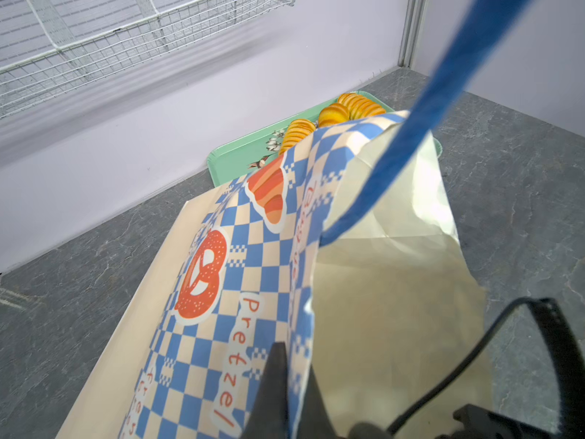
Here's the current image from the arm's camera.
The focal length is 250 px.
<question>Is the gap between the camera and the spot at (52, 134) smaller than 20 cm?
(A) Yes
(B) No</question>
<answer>B</answer>
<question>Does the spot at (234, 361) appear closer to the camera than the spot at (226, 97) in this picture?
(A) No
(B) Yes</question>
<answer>B</answer>
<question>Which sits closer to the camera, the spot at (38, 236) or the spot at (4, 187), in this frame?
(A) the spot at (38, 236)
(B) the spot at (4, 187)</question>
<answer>B</answer>
